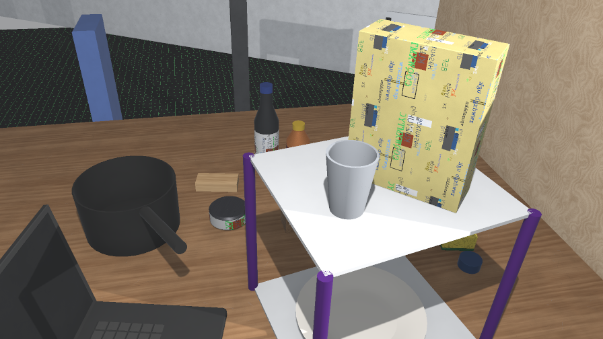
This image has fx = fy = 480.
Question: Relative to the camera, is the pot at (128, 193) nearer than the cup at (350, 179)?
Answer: No.

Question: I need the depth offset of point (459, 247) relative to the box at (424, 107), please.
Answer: Relative to the camera, point (459, 247) is deeper than the box at (424, 107) by 40.8cm.

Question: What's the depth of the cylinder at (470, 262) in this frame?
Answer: The depth of the cylinder at (470, 262) is 94.1cm.

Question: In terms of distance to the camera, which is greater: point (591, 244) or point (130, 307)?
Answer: Of point (591, 244) and point (130, 307), the one sitting further away is point (591, 244).

